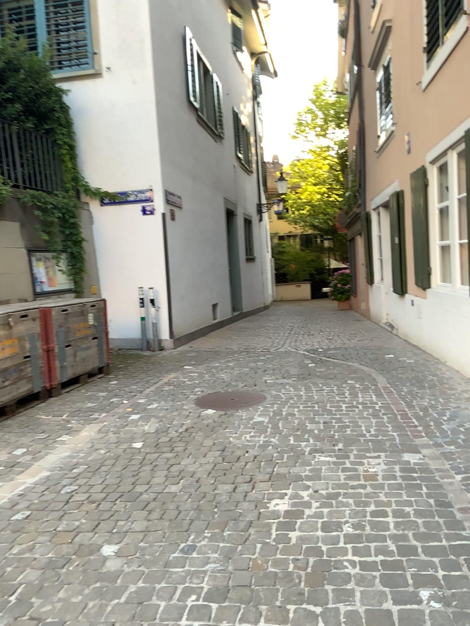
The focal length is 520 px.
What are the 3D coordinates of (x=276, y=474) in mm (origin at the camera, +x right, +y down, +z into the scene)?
(247, 973, 3008)

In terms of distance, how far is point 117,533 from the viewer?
2.49 m

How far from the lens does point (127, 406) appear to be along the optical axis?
485 cm

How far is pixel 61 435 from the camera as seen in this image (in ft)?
13.5

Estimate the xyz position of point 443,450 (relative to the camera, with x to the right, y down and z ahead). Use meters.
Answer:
(1.26, 0.87, 3.14)

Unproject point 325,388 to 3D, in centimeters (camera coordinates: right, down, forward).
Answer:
(87, 79, 495)

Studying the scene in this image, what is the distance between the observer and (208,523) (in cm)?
250

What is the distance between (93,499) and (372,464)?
5.23 ft

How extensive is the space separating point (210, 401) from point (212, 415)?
1.30 feet

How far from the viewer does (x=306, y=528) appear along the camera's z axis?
236cm

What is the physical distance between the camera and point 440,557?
2.05 m

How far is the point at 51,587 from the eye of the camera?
212 centimetres

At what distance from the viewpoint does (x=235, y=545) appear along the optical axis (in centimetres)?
228

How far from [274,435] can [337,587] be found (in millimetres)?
1804

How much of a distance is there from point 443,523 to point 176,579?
1.19 meters

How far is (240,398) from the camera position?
480cm
